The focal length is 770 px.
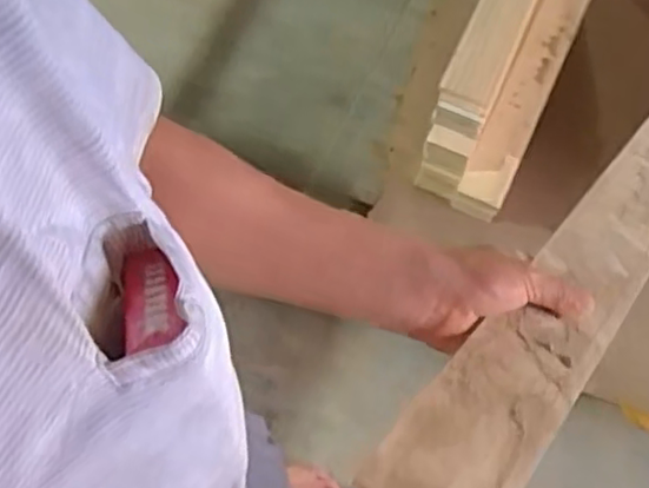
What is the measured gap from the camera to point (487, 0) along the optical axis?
131.5cm

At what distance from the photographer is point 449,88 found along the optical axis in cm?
123.5

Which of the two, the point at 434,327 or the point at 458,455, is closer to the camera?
the point at 458,455

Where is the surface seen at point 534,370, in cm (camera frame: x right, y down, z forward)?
(14.9, 9.0, 53.4)

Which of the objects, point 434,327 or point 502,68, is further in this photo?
point 502,68

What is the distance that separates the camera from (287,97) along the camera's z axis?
1697 millimetres

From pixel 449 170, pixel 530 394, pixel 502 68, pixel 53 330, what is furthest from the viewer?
pixel 449 170

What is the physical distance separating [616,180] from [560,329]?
8.98 inches

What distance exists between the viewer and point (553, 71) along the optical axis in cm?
145.8

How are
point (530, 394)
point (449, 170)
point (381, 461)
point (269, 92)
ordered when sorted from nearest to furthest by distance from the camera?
1. point (381, 461)
2. point (530, 394)
3. point (449, 170)
4. point (269, 92)

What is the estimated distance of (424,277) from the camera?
0.532 m

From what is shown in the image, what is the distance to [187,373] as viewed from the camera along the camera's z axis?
278mm

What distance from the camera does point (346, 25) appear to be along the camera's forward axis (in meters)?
1.882

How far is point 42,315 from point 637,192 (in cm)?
59.6

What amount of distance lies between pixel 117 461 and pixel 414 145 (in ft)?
4.336

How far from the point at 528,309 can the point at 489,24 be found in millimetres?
846

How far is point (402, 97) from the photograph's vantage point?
1659 mm

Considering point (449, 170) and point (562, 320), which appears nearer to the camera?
point (562, 320)

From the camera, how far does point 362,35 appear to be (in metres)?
1.860

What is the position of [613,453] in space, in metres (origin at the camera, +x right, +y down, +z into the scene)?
(0.579, 0.420, 1.490)

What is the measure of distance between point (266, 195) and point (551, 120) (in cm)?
117.0

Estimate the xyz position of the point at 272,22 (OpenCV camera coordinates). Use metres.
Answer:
(-0.103, -0.459, 1.655)

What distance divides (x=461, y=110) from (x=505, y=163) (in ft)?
0.629
